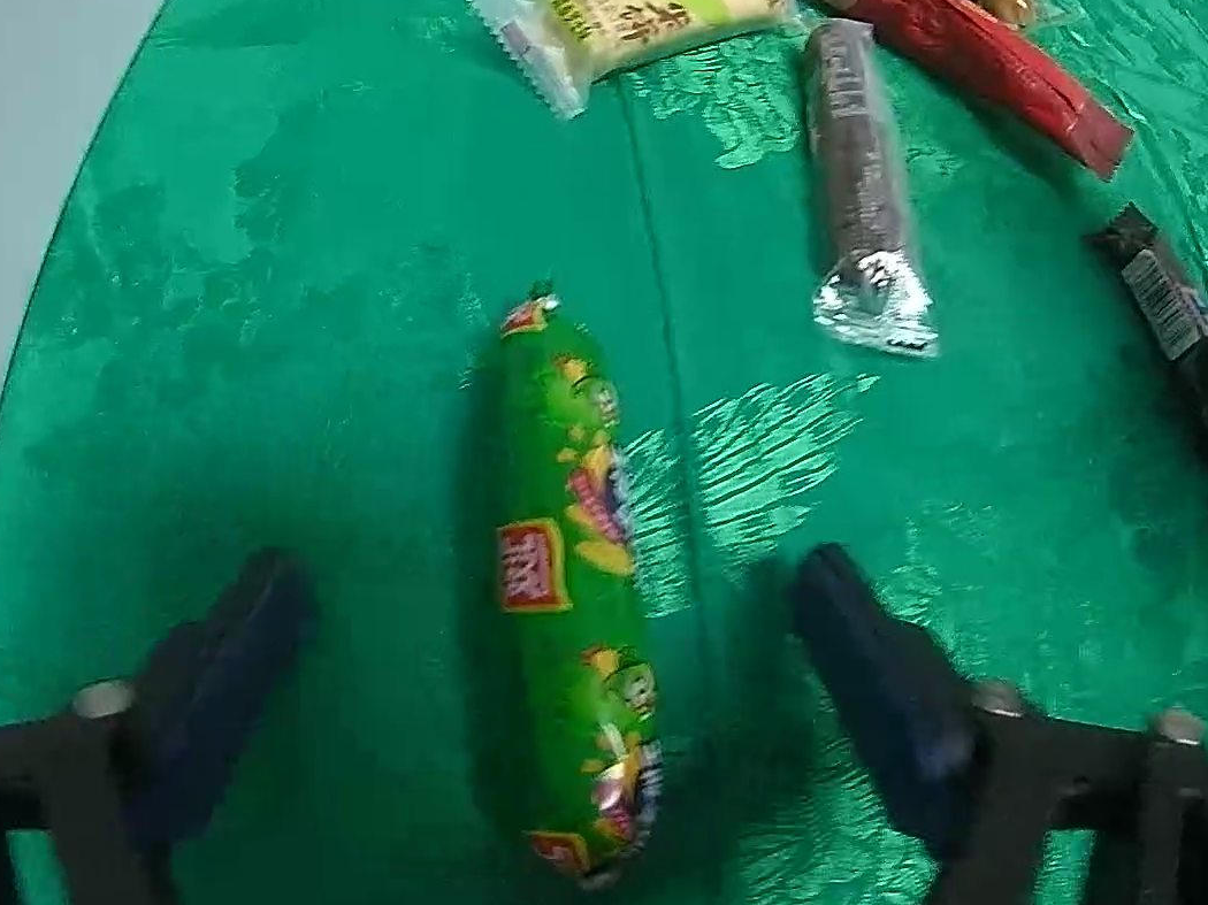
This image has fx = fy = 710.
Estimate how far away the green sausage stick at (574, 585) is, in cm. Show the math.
Actual size ≈ 2.2 cm
Opposite edges: (497, 593), (637, 579)
Size in pixels = √((637 - 497)² + (593 - 579)²) = 141 px
Depth = focal length × actual size / size in pixels = 710 × 2.2 / 141 = 11.1 cm
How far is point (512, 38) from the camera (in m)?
0.177
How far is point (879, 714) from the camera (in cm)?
7.5
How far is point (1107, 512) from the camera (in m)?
0.133
